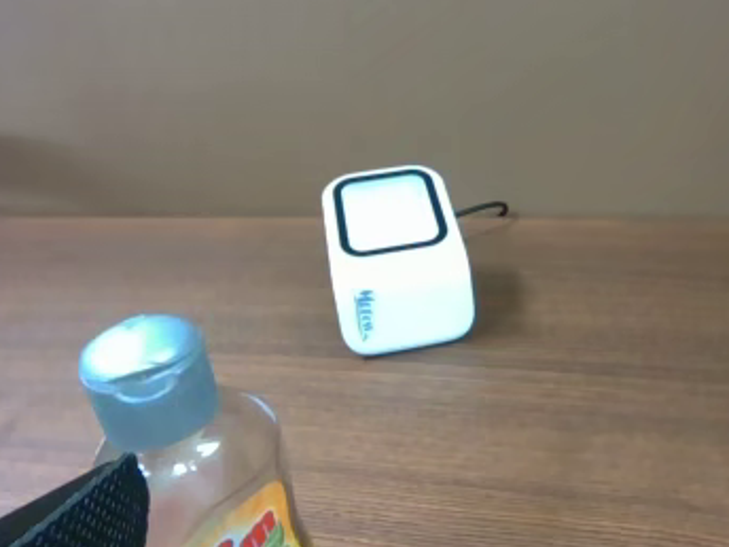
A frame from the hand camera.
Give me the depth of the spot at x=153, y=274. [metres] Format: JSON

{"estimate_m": 0.631}

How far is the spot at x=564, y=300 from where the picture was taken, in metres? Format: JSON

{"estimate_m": 0.484}

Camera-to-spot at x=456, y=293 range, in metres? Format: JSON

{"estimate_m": 0.447}

